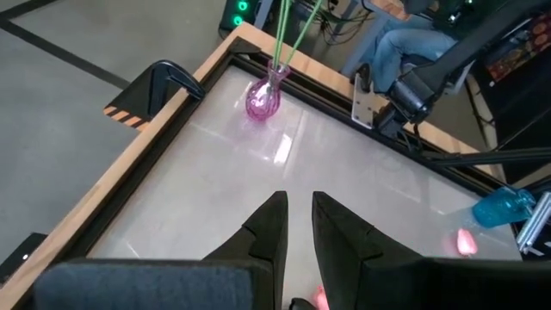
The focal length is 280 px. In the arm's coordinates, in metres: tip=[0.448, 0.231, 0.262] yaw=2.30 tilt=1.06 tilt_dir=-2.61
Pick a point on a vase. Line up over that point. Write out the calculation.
Vase: at (263, 99)
Spot straight below the gripper: below the picture
Gap right in the picture ≈ 0.036 m
Gap up in the picture ≈ 0.319 m
Picture right, in the arm's axes = (cos(yaw), sin(yaw)) = (cos(2.30), sin(2.30)) = (-0.666, 0.746)
Picture up, in the arm's axes = (-sin(yaw), cos(yaw)) = (-0.746, -0.666)
Move = gap right × picture right + gap up × picture up = 0.036 × (-0.666, 0.746) + 0.319 × (-0.746, -0.666) = (-0.262, -0.186) m
Goal = tip + move = (0.448, 0.231) + (-0.262, -0.186) = (0.186, 0.045) m
Length of the move = √((-0.262)² + (-0.186)²) = 0.321 m
Lined up before moving (within 0.02 m)? 0.321 ≥ 0.02, so no
